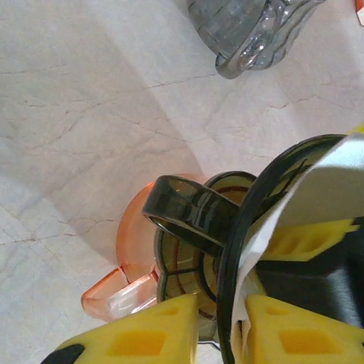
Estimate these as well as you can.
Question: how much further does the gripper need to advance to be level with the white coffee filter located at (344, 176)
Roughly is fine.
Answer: Estimated 4 cm.

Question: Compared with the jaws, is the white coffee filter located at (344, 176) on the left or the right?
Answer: That's right.

